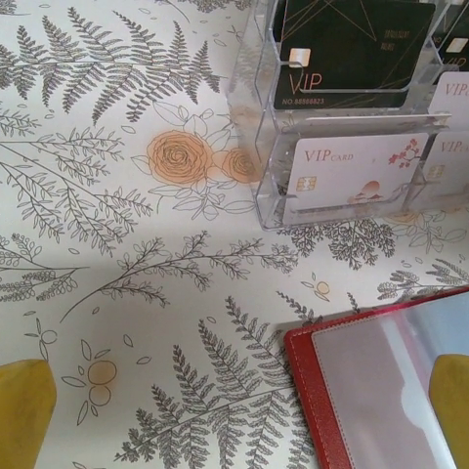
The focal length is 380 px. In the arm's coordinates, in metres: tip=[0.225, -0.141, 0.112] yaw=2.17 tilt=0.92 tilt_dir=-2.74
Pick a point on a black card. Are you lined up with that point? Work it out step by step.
Black card: at (349, 54)
Going straight down, the gripper lands at: (189, 395)
Offset right in the image ≈ 0.068 m
Offset up in the image ≈ 0.161 m
Image right, in the arm's axes = (cos(yaw), sin(yaw)) = (cos(2.17), sin(2.17)) = (-0.564, 0.826)
Image up, in the arm's axes = (-sin(yaw), cos(yaw)) = (-0.826, -0.564)
Move = offset right × image right + offset up × image up = 0.068 × (-0.564, 0.826) + 0.161 × (-0.826, -0.564) = (-0.171, -0.035) m
Goal = tip + move = (0.225, -0.141) + (-0.171, -0.035) = (0.054, -0.176) m
Length of the move = √((-0.171)² + (-0.035)²) = 0.175 m
Lined up (within 0.02 m)? 0.175 ≥ 0.02, so no
